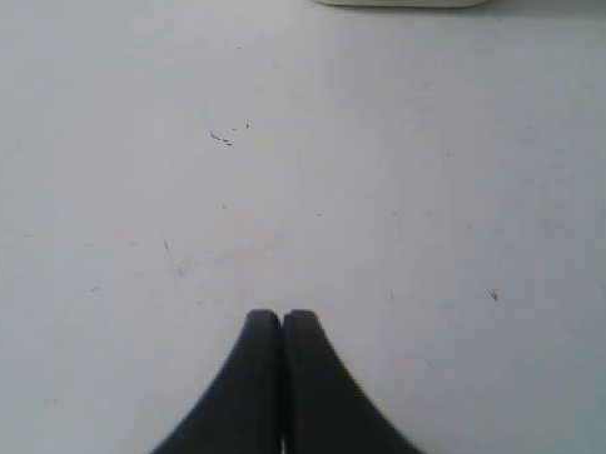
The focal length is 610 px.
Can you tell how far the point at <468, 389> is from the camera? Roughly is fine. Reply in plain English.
23 cm or so.
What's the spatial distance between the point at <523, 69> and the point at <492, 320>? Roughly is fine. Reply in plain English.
About 17 cm apart.
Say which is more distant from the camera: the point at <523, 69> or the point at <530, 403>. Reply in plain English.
The point at <523, 69>.
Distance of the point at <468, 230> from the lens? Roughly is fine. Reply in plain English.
Roughly 27 cm from the viewpoint.
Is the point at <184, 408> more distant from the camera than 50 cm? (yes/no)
No.
